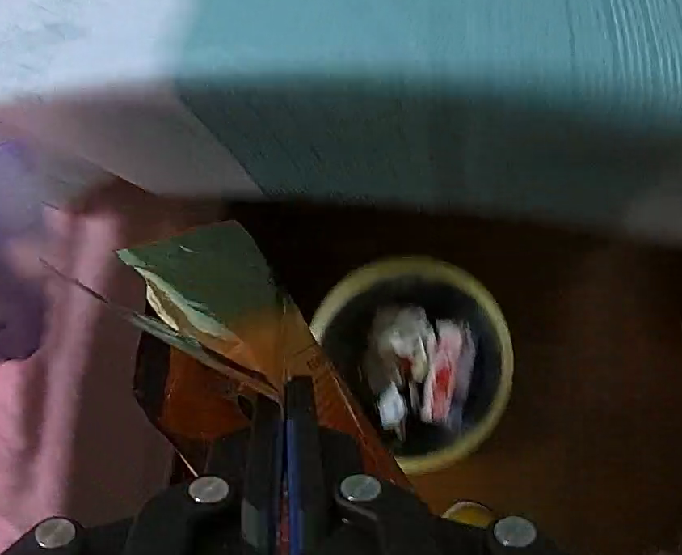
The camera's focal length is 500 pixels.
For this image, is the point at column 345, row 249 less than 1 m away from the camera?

yes

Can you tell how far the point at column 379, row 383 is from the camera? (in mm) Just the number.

651

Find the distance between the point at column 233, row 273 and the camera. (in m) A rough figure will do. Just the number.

0.15

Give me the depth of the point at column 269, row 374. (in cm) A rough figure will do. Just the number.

12

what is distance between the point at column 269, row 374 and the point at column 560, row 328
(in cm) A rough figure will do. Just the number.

73

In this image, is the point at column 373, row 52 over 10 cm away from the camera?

yes

